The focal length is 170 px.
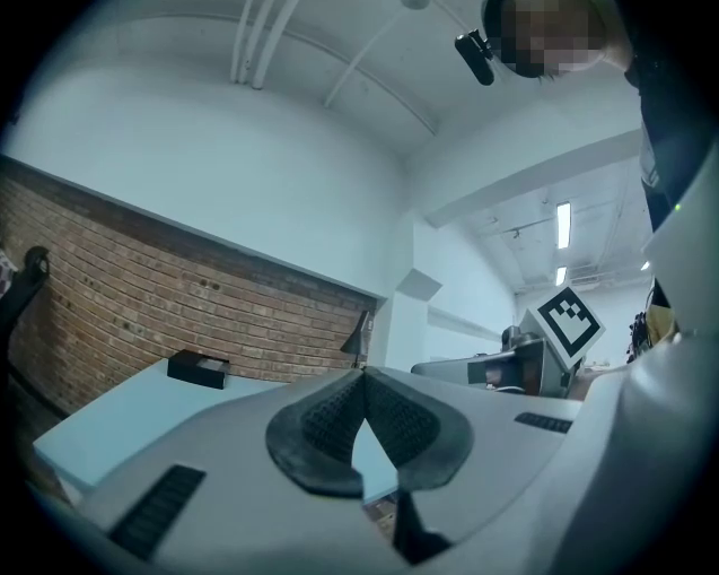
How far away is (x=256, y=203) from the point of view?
2.603ft

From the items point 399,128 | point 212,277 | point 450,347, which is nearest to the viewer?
point 212,277

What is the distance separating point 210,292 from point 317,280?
0.63 m

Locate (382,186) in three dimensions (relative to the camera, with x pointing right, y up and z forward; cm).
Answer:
(19.9, 89.1, 137.5)

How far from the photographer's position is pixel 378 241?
4.109ft

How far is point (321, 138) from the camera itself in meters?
1.08

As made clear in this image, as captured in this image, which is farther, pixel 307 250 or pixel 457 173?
pixel 457 173

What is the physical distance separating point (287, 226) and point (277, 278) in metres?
0.31

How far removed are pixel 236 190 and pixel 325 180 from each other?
58.4 cm

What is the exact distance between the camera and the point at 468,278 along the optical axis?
2091 millimetres

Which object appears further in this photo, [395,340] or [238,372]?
[395,340]

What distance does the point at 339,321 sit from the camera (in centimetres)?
114.0

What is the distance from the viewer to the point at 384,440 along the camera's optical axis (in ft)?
0.27

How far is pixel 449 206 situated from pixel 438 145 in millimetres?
804

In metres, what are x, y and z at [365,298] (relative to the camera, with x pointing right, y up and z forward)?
(0.043, -0.086, 1.286)

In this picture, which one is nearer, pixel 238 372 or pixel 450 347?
pixel 238 372

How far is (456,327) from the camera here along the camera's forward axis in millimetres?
1963

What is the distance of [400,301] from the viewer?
1.20m

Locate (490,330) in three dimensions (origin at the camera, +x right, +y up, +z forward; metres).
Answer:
(2.190, -0.729, 2.413)

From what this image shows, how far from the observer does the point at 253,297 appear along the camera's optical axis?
0.86m

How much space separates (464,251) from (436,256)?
3.981 ft

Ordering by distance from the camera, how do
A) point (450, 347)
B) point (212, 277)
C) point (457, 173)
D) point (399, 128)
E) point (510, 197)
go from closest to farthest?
1. point (212, 277)
2. point (510, 197)
3. point (457, 173)
4. point (399, 128)
5. point (450, 347)

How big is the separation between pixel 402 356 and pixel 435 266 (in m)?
0.72
